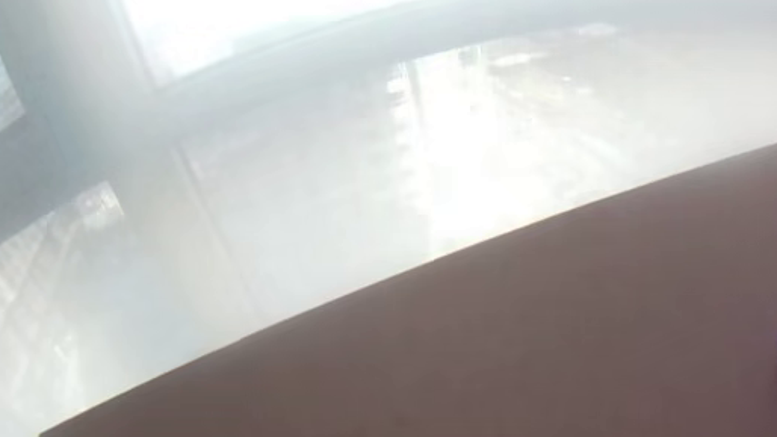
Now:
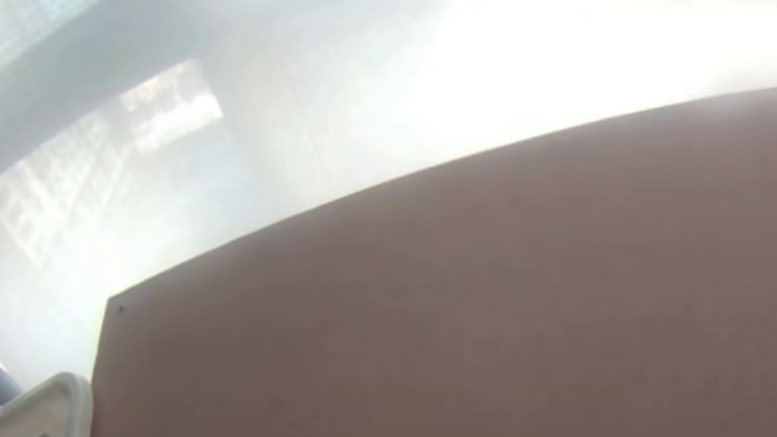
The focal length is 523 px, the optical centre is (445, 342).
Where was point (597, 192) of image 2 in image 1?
[507, 323]
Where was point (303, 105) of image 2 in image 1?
[214, 230]
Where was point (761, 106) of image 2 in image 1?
[683, 197]
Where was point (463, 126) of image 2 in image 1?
[377, 241]
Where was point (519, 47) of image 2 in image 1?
[430, 155]
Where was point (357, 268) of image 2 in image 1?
[267, 420]
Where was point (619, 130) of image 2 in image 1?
[531, 245]
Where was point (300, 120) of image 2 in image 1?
[212, 246]
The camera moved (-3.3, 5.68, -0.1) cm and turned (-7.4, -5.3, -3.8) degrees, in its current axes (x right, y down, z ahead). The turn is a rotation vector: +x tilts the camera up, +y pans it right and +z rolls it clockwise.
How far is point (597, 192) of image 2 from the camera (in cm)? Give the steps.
Match in image 1: (507, 323)
Lens distortion: too large to triangulate
Estimated depth ≈ 38.2 cm
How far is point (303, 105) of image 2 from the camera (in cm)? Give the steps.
Match in image 1: (214, 230)
Lens distortion: too large to triangulate
Estimated depth ≈ 49.8 cm
